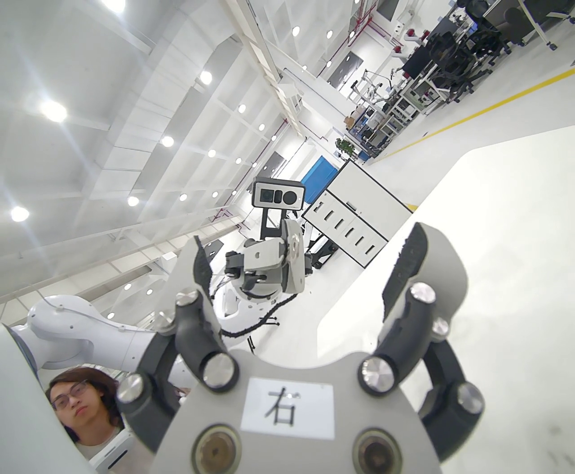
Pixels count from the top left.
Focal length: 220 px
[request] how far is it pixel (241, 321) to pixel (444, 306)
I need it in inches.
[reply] 9.8
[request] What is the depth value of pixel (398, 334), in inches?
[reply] 2.6
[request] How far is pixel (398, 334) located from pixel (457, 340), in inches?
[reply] 9.2
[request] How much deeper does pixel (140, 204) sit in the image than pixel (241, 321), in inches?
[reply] 147.7
